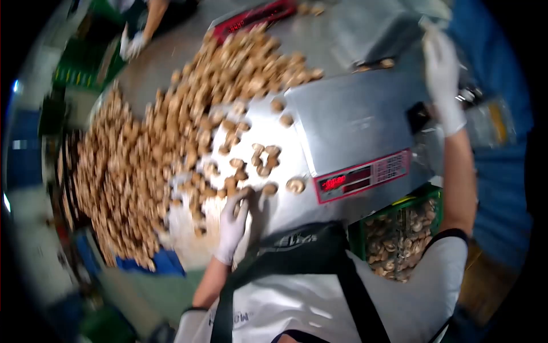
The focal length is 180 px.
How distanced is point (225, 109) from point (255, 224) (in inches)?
14.59

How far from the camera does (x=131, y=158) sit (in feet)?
1.637

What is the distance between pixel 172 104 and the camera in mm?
463

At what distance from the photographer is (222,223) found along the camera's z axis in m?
0.387

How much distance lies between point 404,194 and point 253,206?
1.619ft

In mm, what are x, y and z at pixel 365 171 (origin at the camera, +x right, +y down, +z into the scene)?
(245, -2, 410)

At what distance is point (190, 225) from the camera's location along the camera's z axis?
0.566 metres

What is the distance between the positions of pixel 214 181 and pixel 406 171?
597 millimetres

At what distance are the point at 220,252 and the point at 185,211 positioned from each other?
0.934ft

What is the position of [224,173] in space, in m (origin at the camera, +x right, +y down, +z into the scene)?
(-0.150, 0.005, 0.545)

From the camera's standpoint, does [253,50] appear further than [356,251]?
No

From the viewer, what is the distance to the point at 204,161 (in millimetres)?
539

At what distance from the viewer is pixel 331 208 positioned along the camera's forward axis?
498 mm

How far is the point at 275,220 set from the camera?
20.46 inches

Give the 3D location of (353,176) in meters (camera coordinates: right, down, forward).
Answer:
(0.213, 0.013, 0.420)

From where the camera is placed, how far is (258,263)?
32.0 cm

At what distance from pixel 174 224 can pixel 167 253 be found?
15.9 cm

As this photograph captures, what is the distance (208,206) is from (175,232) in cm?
20.5

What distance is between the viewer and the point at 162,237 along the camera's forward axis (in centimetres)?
58.7

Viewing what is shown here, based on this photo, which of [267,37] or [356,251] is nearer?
[267,37]
